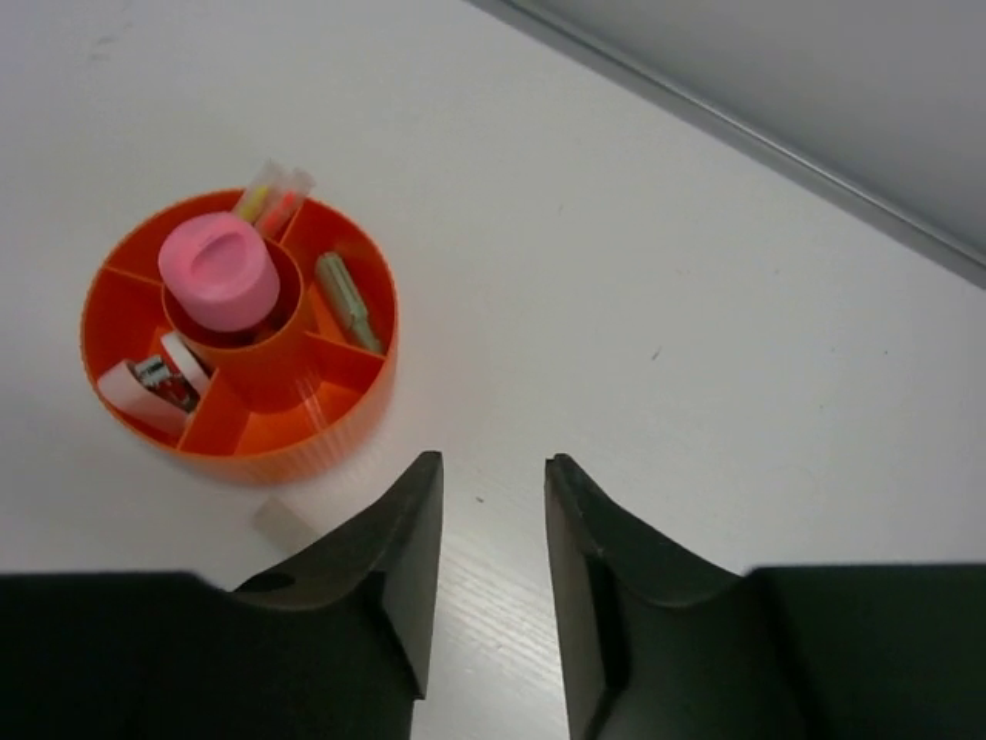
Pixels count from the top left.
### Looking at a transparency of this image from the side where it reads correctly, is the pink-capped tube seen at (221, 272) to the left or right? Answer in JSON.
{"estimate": "left"}

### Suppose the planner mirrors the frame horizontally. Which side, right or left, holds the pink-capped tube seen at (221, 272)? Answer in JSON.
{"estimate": "right"}

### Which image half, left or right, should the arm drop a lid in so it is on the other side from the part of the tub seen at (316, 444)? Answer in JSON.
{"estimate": "right"}

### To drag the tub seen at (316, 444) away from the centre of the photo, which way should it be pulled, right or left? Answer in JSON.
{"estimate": "left"}

